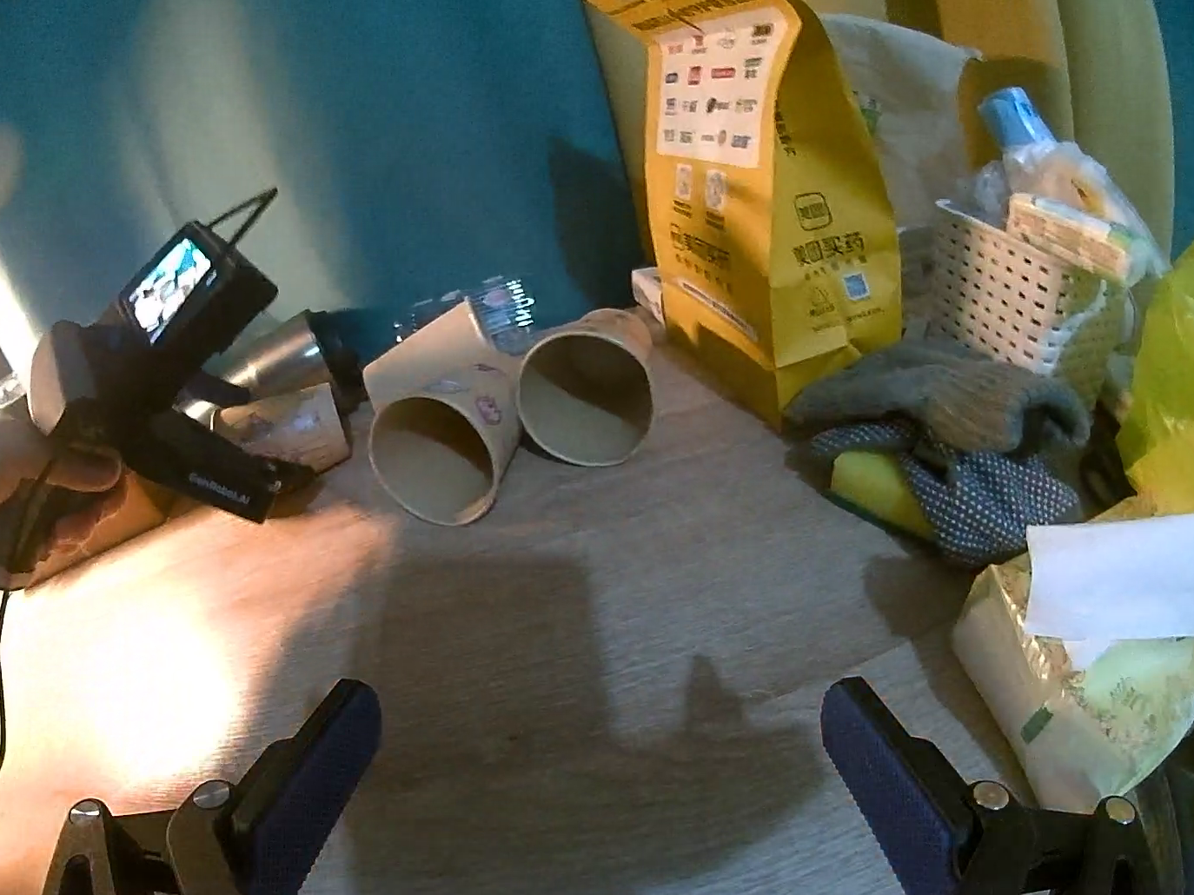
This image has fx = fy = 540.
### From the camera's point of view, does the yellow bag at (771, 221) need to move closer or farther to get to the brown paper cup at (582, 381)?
farther

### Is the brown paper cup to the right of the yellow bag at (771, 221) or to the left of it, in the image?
left

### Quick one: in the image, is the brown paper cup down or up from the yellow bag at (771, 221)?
down

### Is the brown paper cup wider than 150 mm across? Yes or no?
no

